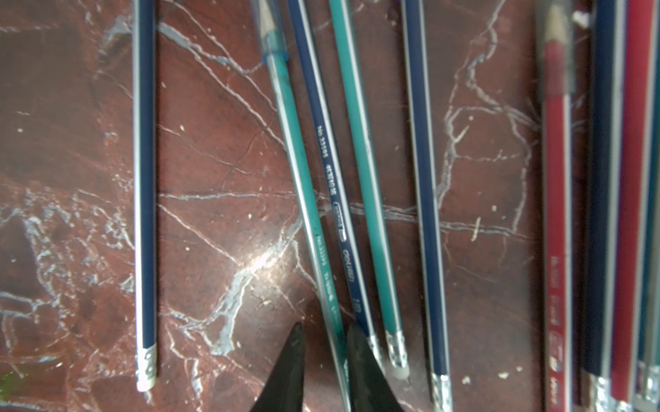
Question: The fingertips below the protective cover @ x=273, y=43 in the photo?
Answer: Yes.

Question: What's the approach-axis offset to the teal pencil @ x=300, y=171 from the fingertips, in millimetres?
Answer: 25 millimetres.

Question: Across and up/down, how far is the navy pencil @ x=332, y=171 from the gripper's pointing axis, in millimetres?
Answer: 2 millimetres right; 58 millimetres up.

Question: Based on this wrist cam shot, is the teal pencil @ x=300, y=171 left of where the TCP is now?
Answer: Yes.

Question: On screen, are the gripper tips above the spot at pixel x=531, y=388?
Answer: Yes.

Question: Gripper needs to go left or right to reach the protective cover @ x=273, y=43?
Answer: Left.

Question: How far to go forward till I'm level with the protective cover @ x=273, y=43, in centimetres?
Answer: 3.9 centimetres.

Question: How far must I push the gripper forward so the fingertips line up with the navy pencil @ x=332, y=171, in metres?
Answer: 0.023 metres.

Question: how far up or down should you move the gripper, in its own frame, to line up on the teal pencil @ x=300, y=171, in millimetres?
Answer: 57 millimetres up.

